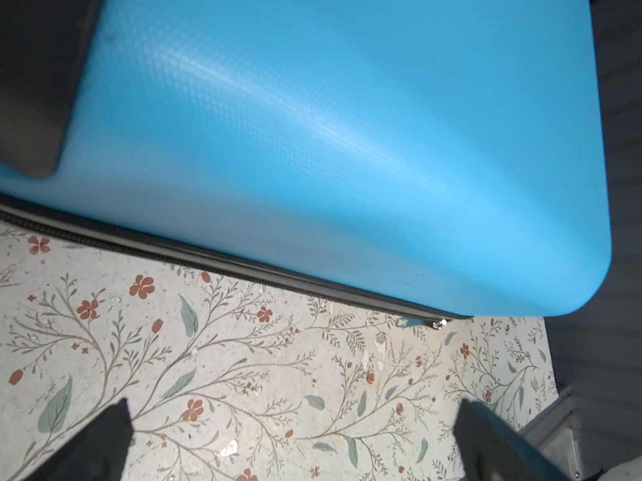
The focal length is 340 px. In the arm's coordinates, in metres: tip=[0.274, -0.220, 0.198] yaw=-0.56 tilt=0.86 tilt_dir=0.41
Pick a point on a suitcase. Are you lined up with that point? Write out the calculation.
Suitcase: at (307, 110)
Going straight down, the gripper lands at: (147, 351)
Offset right in the image ≈ -0.012 m (as if seen from straight overhead; perspective puts the point's pixel right of the landing spot)
Offset up in the image ≈ 0.073 m
Image right, in the arm's axes = (cos(yaw), sin(yaw)) = (cos(-0.56), sin(-0.56)) = (0.847, -0.531)
Image up, in the arm's axes = (-sin(yaw), cos(yaw)) = (0.531, 0.847)
Move = offset right × image right + offset up × image up = -0.012 × (0.847, -0.531) + 0.073 × (0.531, 0.847) = (0.029, 0.068) m
Goal = tip + move = (0.274, -0.220) + (0.029, 0.068) = (0.303, -0.152) m
Length of the move = √(0.029² + 0.068²) = 0.074 m
Lined up (within 0.02 m)? 0.074 ≥ 0.02, so no
